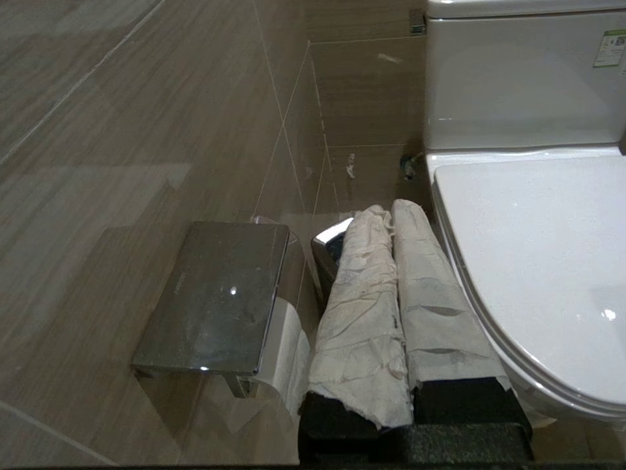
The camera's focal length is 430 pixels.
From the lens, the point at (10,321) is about 249 mm away.
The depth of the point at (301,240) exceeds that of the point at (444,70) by 172 mm.
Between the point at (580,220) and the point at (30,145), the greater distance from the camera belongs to the point at (580,220).
